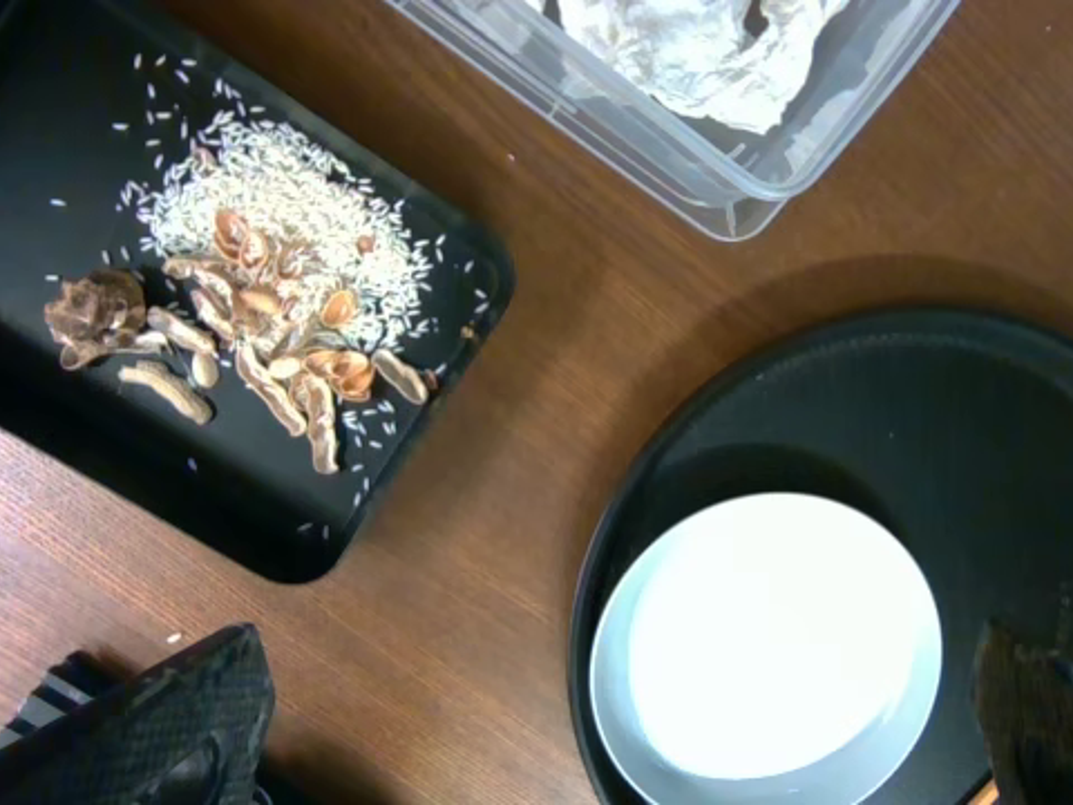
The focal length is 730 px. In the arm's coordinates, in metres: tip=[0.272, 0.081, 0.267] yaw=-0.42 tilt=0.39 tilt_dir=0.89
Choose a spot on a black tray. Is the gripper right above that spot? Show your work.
Black tray: at (16, 153)
Going straight down, the gripper lands at: (569, 425)
Offset right in the image ≈ -0.253 m
Offset up in the image ≈ 0.125 m
Image right, in the arm's axes = (cos(yaw), sin(yaw)) = (cos(-0.42), sin(-0.42)) = (0.913, -0.408)
Image up, in the arm's axes = (-sin(yaw), cos(yaw)) = (0.408, 0.913)
Move = offset right · image right + offset up · image up = -0.253 · (0.913, -0.408) + 0.125 · (0.408, 0.913) = (-0.180, 0.217) m
New position = tip + move = (0.272, 0.081) + (-0.180, 0.217) = (0.092, 0.298) m
Length of the move = √((-0.180)² + 0.217²) = 0.282 m
Lined up (within 0.02 m)? 0.282 ≥ 0.02, so no
